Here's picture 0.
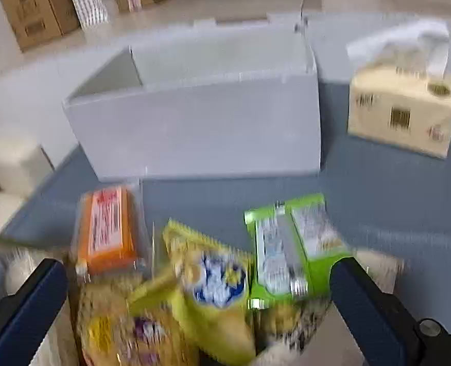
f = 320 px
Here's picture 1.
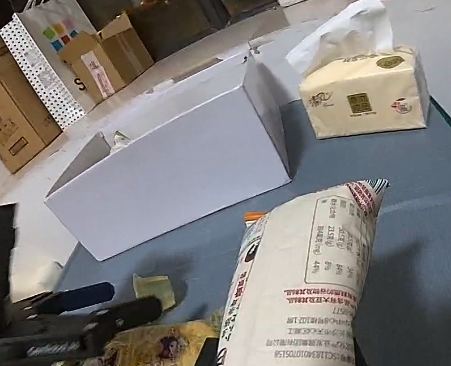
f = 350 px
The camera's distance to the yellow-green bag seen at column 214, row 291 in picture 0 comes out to 7.5 in.
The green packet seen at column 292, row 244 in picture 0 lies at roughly 8.3 in from the camera.
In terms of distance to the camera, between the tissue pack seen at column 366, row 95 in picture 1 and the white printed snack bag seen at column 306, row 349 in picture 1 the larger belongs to the tissue pack.
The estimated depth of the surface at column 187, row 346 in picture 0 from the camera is 7.9 in.
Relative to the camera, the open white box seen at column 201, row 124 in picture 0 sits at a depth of 12.6 in.
